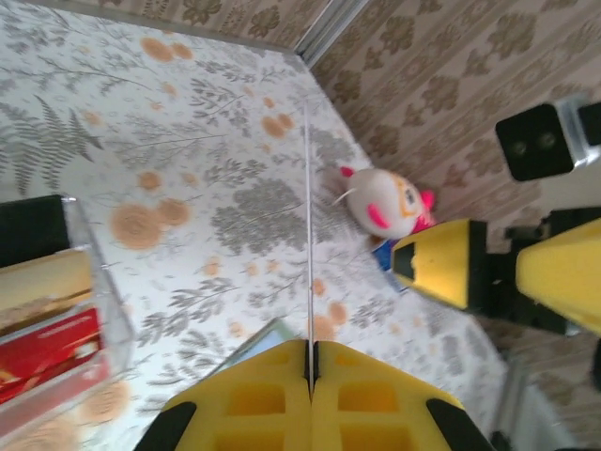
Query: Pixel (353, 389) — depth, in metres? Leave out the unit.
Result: 0.070
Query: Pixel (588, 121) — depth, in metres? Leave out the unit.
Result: 0.183
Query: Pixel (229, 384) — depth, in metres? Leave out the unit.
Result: 0.070
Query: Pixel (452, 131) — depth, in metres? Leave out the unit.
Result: 0.657
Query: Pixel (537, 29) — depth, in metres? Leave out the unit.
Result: 0.546
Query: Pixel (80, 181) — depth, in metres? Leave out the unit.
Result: 0.315
